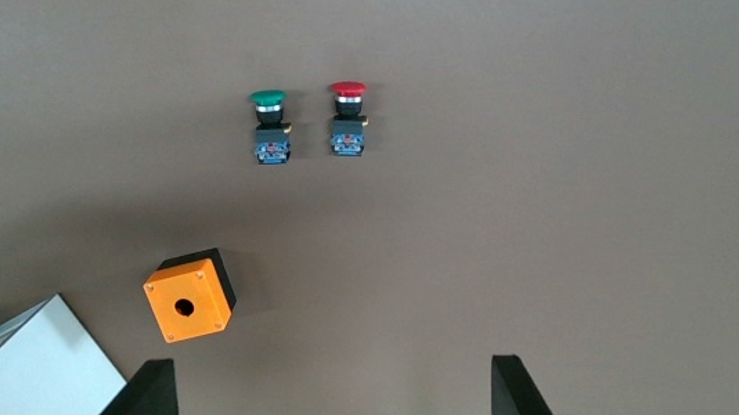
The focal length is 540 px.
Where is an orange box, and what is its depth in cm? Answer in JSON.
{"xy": [190, 292], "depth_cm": 60.0}
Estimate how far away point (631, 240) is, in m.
0.657
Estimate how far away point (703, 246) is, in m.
0.660
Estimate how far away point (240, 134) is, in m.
0.617
